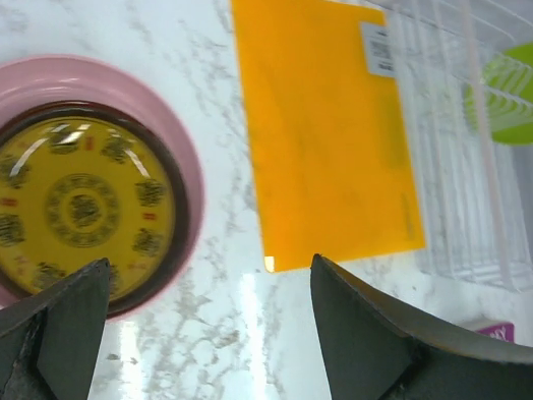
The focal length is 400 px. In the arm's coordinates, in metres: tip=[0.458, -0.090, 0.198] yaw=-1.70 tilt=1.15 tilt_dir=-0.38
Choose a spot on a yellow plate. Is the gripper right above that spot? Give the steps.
Yellow plate: at (75, 185)
Going straight down, the gripper lands at: (95, 285)
Gap right in the image ~ -0.023 m
Gap up in the image ~ 0.072 m
Image right, in the arm's axes = (cos(yaw), sin(yaw)) = (cos(-1.70), sin(-1.70)) = (-0.129, -0.992)
Image up, in the arm's axes = (-sin(yaw), cos(yaw)) = (0.992, -0.129)
Move = gap right * image right + gap up * image up = -0.023 * (-0.129, -0.992) + 0.072 * (0.992, -0.129) = (0.074, 0.014) m
Target = tip + move = (0.458, -0.090) + (0.074, 0.014) = (0.532, -0.076) m
Distance to move = sqrt(0.074**2 + 0.014**2) = 0.075 m
Lined up (within 0.02 m)? 0.075 >= 0.02, so no
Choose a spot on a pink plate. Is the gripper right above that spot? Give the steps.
Pink plate: at (18, 86)
Going straight down, the gripper lands at: (95, 285)
Gap right in the image ~ -0.068 m
Gap up in the image ~ 0.140 m
Image right, in the arm's axes = (cos(yaw), sin(yaw)) = (cos(-1.70), sin(-1.70)) = (-0.129, -0.992)
Image up, in the arm's axes = (-sin(yaw), cos(yaw)) = (0.992, -0.129)
Move = gap right * image right + gap up * image up = -0.068 * (-0.129, -0.992) + 0.140 * (0.992, -0.129) = (0.148, 0.049) m
Target = tip + move = (0.458, -0.090) + (0.148, 0.049) = (0.606, -0.041) m
Distance to move = sqrt(0.148**2 + 0.049**2) = 0.156 m
Lined up (within 0.02 m)? 0.156 >= 0.02, so no
